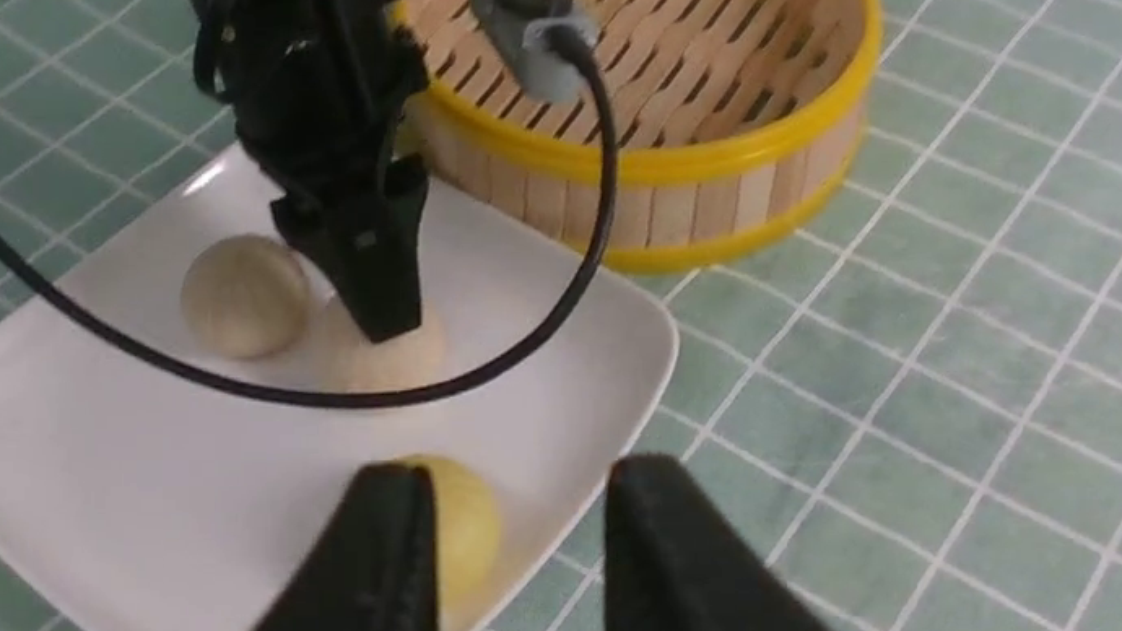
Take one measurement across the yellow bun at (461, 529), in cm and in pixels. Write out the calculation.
True span ≈ 4.9 cm
Opposite edges: (440, 455), (479, 589)
Span in the image = √((479 - 440)² + (589 - 455)²) = 140 px
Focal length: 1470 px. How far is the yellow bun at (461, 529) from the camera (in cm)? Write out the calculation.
Distance from the camera = focal length · true span / span in the image = 1470 · 4.9 / 140 = 51.5 cm
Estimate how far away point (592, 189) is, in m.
0.613
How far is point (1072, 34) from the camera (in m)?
0.756
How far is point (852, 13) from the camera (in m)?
0.682
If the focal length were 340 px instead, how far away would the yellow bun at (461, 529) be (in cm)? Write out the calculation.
Distance from the camera = focal length · true span / span in the image = 340 · 4.9 / 140 = 11.9 cm
